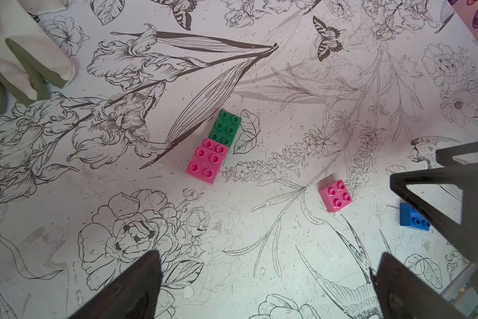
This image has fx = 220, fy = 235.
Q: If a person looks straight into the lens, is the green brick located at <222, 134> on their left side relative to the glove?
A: yes
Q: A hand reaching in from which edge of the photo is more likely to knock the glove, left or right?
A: left
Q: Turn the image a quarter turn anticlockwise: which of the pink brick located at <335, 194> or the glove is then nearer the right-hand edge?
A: the pink brick
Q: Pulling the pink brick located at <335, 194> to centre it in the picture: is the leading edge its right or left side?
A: left
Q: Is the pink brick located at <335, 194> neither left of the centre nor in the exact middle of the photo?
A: yes
